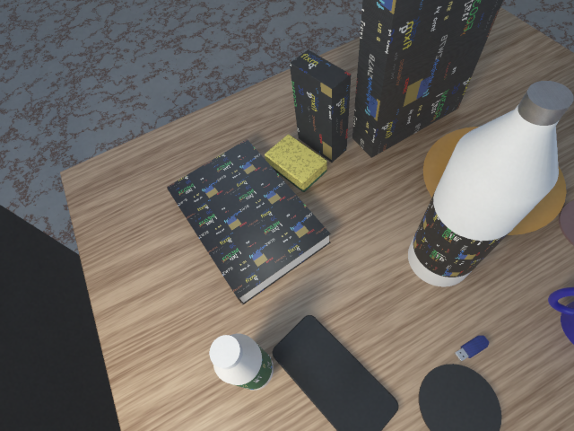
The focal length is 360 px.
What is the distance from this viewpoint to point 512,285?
1.639ft

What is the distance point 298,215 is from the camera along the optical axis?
1.818 feet

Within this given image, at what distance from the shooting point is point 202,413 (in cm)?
46.3

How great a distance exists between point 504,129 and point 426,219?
16.1 cm

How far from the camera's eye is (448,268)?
449 mm

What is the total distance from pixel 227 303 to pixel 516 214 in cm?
38.5

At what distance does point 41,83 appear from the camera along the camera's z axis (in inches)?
75.36

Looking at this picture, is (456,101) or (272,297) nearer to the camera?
(272,297)

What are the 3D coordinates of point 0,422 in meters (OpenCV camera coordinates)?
(-0.373, 0.269, 0.465)

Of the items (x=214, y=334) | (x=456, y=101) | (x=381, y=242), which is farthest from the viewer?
(x=456, y=101)

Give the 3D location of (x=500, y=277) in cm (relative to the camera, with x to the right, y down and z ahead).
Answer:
(30.2, 8.8, 50.6)

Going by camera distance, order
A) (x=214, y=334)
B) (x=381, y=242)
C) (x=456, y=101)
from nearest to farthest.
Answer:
(x=214, y=334)
(x=381, y=242)
(x=456, y=101)

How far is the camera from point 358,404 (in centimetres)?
44.2

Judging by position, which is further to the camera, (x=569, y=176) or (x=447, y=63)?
(x=569, y=176)

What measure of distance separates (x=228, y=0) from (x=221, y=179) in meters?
1.939

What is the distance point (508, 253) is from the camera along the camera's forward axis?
1.711 ft

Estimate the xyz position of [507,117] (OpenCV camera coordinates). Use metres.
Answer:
(0.179, -0.080, 0.290)

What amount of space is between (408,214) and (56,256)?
761 millimetres

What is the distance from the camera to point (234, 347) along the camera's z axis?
34.7 cm

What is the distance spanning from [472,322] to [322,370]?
0.696 ft

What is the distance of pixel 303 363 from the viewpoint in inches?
18.58

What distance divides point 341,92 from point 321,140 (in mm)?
108
